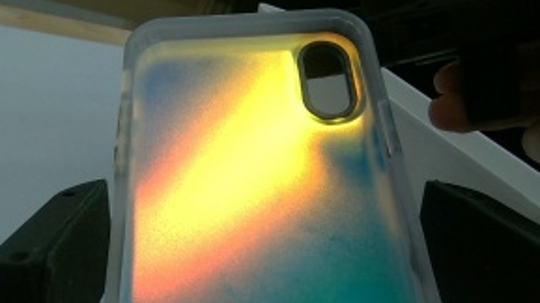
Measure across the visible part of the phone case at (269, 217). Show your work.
Real size ≈ 6.3 cm
Edge pixels: (114, 216), (405, 218)
Size in the image = √((405 - 114)² + (218 - 216)²) = 291 px
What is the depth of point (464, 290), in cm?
8.4
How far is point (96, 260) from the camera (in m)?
0.085
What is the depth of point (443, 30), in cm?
15.2
